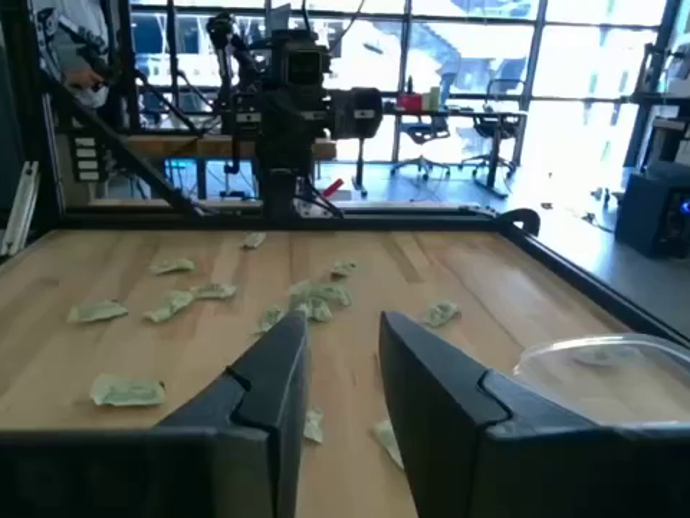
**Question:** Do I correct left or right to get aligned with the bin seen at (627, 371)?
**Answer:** right

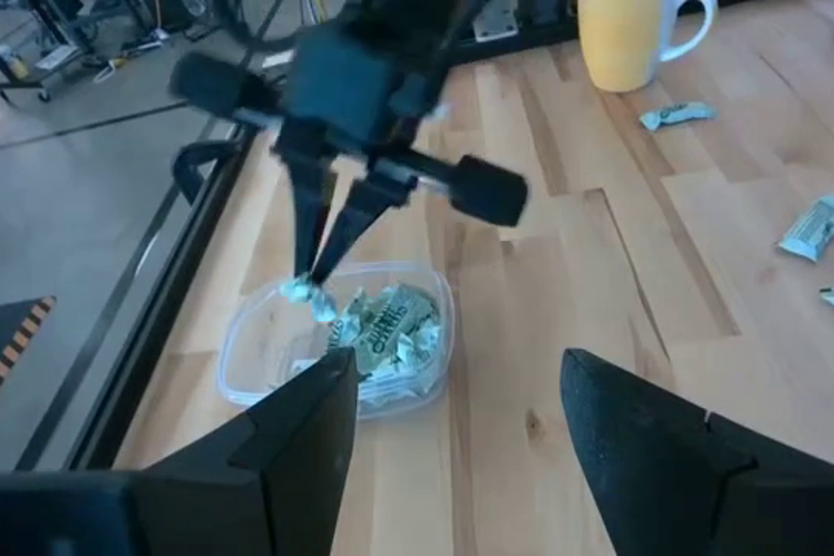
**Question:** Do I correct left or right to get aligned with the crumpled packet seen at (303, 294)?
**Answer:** left

